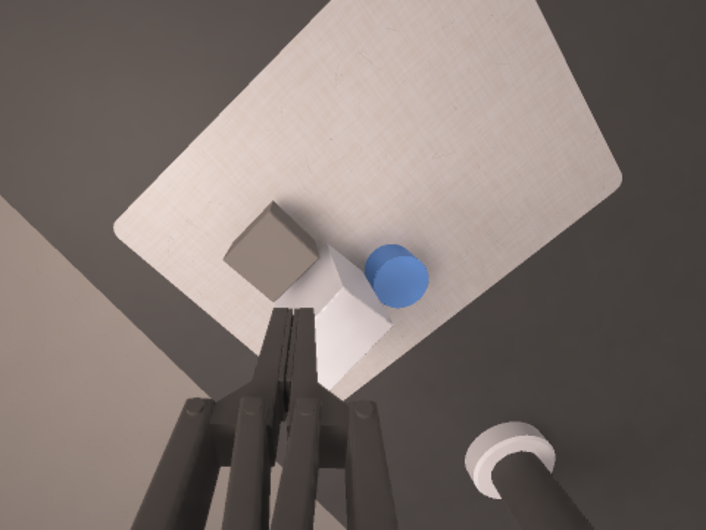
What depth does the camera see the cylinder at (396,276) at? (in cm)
In camera coordinates, the cylinder at (396,276) has a depth of 25.5 cm.
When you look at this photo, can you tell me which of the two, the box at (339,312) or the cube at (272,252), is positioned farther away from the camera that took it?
Of the box at (339,312) and the cube at (272,252), the one sitting further away is the cube.
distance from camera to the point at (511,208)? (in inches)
The estimated depth of the point at (511,208) from the camera is 11.4 in.
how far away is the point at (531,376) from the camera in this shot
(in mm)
The point at (531,376) lies at roughly 358 mm from the camera.
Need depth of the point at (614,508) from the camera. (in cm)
The point at (614,508) has a depth from the camera of 45.6 cm.
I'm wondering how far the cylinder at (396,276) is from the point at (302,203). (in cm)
The distance from the point at (302,203) to the cylinder at (396,276) is 9.1 cm.
